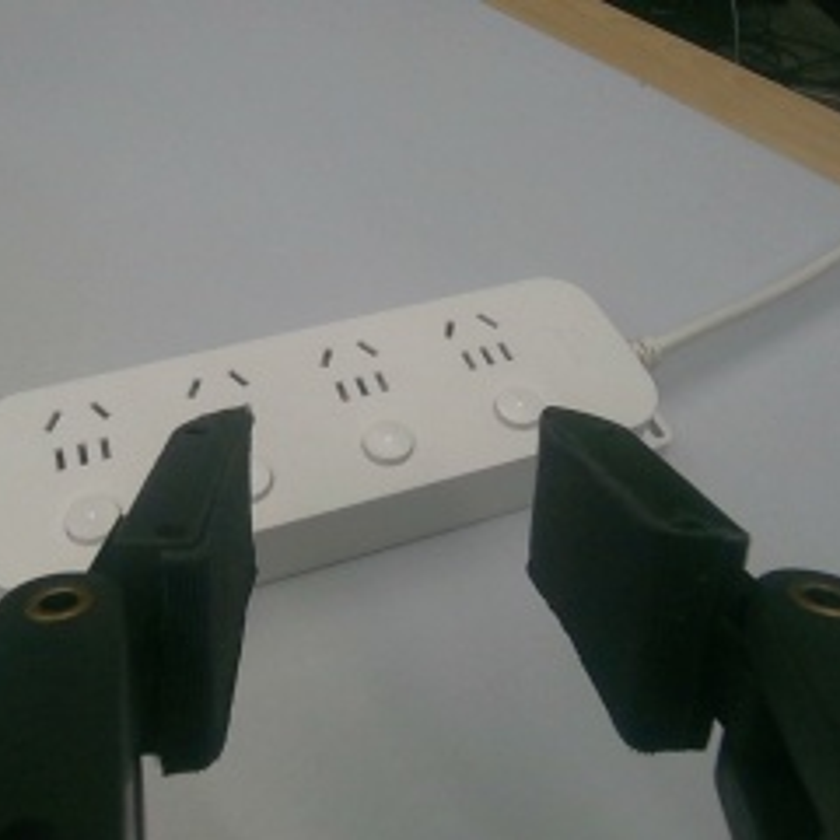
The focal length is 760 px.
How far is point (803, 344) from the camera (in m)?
0.289
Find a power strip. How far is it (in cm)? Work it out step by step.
Position in the image: (400, 393)
Edges: (277, 336), (328, 561)
Apparent size = √((328 − 277)² + (561 − 336)²) = 231 px
Actual size ≈ 7.2 cm
Depth = focal length × actual size ÷ apparent size = 760 × 7.2 ÷ 231 = 23.7 cm
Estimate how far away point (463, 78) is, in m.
0.402
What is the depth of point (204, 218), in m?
0.328
